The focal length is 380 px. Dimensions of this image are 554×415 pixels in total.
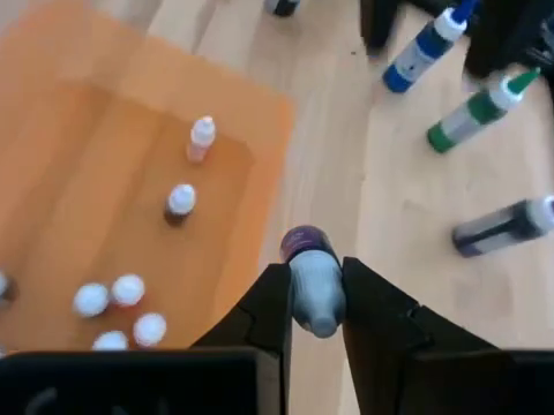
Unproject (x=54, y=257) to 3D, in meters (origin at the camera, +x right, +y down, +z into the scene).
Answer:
(-0.144, 0.032, 0.240)

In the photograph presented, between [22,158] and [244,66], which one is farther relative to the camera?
[244,66]

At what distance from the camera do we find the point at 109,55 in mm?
274

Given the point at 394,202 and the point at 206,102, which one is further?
the point at 394,202

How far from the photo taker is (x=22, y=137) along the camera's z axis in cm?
26.0

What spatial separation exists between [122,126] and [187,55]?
0.078 metres

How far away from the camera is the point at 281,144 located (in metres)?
0.337

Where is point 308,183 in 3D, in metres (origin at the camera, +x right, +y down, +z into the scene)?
(0.028, -0.021, 0.334)

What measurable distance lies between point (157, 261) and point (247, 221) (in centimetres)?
7.5

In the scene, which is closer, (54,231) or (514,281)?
(54,231)

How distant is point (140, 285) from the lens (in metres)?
0.221

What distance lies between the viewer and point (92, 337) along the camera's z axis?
230 millimetres

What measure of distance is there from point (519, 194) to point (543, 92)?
0.690 ft

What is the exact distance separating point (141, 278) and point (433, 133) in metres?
0.331

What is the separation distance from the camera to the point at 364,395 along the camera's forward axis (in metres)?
0.080

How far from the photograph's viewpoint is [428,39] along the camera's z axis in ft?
1.185

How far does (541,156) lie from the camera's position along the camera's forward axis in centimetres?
48.2

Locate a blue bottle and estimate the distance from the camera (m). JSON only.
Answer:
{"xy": [414, 52], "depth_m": 0.378}
